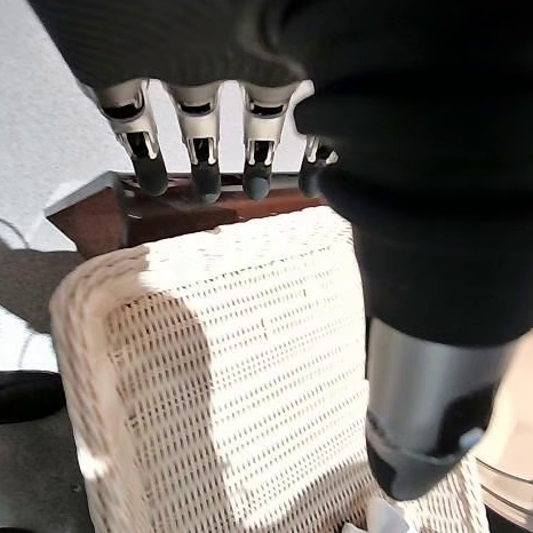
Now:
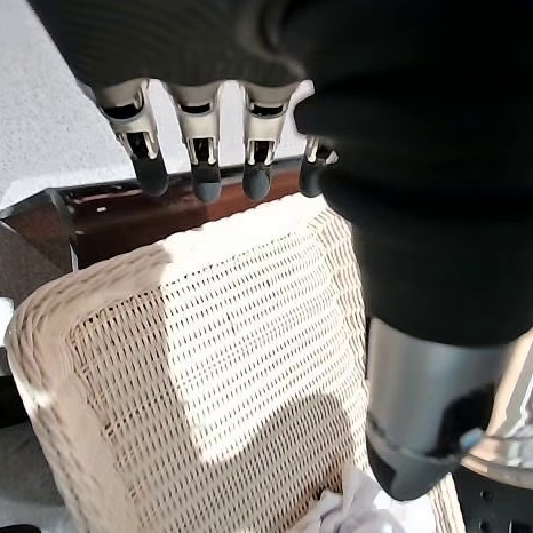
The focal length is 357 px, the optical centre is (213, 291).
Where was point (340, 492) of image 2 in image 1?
[364, 528]
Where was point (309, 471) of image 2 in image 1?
[332, 501]
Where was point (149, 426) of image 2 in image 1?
[172, 423]
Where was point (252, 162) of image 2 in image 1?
on the gripper
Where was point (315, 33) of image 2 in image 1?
on the gripper
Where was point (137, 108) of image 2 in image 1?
on the gripper
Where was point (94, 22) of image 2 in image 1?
on the gripper
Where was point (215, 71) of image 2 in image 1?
on the gripper
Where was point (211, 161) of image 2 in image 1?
on the gripper
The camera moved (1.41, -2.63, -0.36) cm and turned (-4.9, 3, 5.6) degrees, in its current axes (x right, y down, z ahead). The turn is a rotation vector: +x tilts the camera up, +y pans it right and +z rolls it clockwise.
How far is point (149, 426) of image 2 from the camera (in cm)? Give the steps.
Same point in image 1: (172, 423)
Lens distortion: small
With the camera's turn undone = (172, 423) rotated by (4.9, -3, -5.6) degrees = (166, 394)
Shift in y = 394 - 426 = -32 px
Pixels from centre = 394 - 291 = 103 px
Depth = (focal length * move down - pixels from centre * move ahead) / shift = (357 * (-2.63) - 103 * (-0.36)) / (-32) = (-938.91 - (-37.08)) / (-32) = -901.83 / (-32) = 28.2 cm
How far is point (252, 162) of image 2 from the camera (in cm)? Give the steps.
Same point in image 1: it moves with the camera, so can't triangulate
Depth by eye ≈ 17.0 cm
